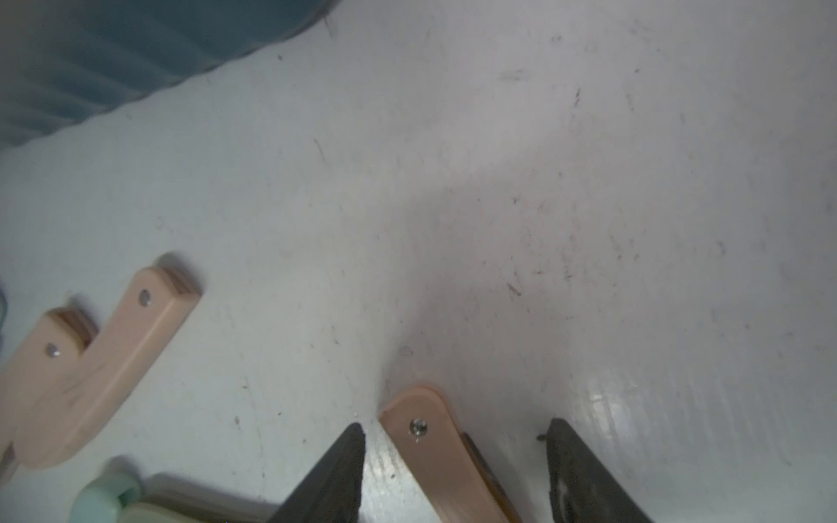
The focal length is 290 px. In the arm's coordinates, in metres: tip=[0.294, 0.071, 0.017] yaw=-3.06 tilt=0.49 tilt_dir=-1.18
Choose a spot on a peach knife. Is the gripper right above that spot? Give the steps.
Peach knife: at (435, 448)
Spot straight below the gripper: (444, 438)
Offset right in the image ≈ -0.002 m
Offset up in the image ≈ -0.002 m
Image right, in the arm's axes = (cos(yaw), sin(yaw)) = (cos(-3.06), sin(-3.06)) = (-0.997, -0.082)
Image up, in the arm's axes = (-sin(yaw), cos(yaw)) = (0.082, -0.997)
Move = offset right × image right + offset up × image up = -0.002 × (-0.997, -0.082) + (-0.002) × (0.082, -0.997) = (0.002, 0.002) m
New position = tip + move = (0.294, 0.071) + (0.002, 0.002) = (0.296, 0.073) m
Length of the move = √(0.002² + 0.002²) = 0.003 m
Lined up (within 0.02 m)? 0.003 < 0.02, so yes
